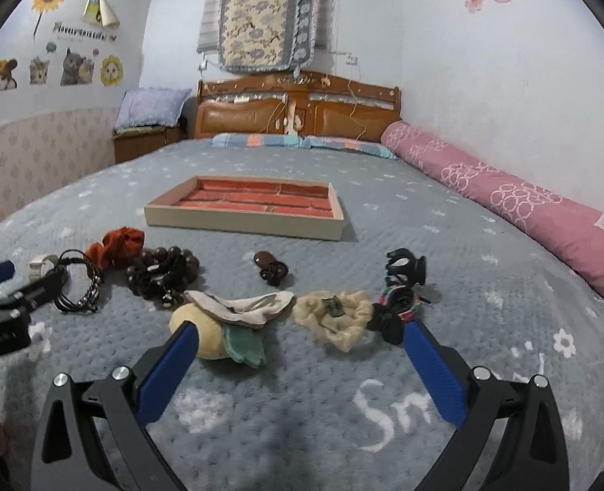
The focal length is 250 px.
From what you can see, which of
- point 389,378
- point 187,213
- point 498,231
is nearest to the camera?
point 389,378

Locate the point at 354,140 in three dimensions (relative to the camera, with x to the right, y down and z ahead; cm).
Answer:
(41.0, -81.6, 177.8)

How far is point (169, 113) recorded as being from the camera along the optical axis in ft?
5.265

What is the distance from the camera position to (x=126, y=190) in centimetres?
55.4

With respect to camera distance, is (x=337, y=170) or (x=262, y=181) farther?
(x=337, y=170)

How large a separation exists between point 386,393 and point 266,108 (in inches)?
82.63

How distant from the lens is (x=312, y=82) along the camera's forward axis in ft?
5.917

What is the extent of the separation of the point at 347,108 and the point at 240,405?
2.158 m

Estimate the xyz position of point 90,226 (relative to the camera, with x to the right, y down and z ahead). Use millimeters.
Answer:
(-403, -37, 347)

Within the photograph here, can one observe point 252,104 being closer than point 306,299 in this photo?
No

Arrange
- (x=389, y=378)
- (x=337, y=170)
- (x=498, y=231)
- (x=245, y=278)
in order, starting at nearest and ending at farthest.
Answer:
1. (x=389, y=378)
2. (x=245, y=278)
3. (x=498, y=231)
4. (x=337, y=170)

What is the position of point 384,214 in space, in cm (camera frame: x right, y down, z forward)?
(17.0, -6.5, 49.6)

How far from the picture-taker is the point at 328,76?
1780 mm

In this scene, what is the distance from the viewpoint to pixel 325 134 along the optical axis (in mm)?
1874

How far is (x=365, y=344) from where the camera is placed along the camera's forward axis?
0.623ft

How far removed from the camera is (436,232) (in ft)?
1.426

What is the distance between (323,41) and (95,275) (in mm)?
2356

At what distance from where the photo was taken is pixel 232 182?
0.569 metres

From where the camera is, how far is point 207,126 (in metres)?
1.822

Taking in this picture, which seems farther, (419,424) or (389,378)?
(389,378)

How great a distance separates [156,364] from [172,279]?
167 mm

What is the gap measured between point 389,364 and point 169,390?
6.26 inches

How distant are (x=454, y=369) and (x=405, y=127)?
6.348 feet
